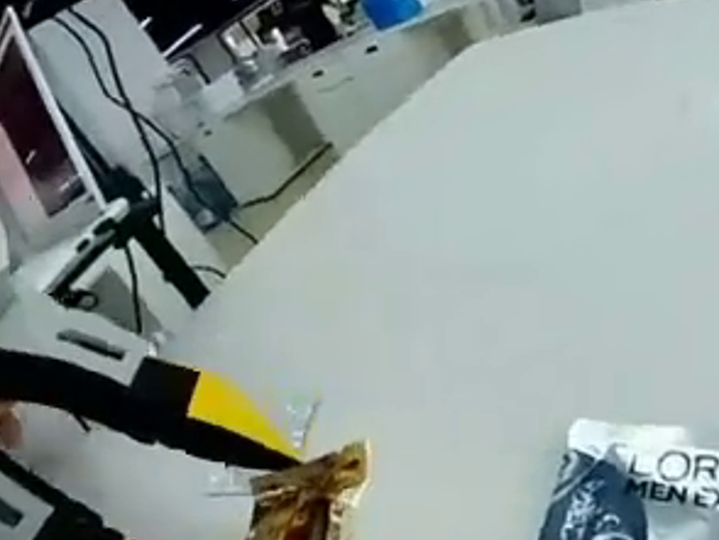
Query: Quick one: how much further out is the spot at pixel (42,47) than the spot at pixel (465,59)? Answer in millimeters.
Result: 2516 millimetres
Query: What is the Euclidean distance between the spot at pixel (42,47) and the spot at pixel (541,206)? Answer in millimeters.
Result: 4480 millimetres
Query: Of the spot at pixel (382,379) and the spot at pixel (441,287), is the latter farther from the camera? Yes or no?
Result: Yes
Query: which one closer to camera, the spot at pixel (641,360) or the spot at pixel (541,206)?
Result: The spot at pixel (641,360)
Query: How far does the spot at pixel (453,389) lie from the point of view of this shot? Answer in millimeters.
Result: 237 millimetres
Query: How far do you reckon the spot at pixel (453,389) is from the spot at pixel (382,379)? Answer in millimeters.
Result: 45 millimetres
